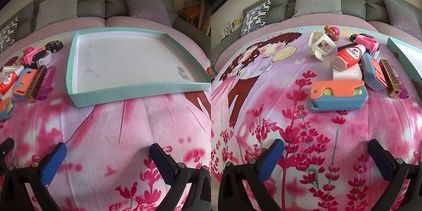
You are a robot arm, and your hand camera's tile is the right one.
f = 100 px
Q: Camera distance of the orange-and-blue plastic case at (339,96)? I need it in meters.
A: 0.110 meters
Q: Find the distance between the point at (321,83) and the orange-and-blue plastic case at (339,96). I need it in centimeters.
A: 2.7 centimeters
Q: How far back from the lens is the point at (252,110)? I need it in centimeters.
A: 13.3 centimeters
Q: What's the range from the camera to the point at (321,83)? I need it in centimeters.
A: 12.0 centimeters
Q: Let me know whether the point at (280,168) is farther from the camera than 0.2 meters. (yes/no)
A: no
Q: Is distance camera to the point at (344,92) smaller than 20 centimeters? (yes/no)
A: yes
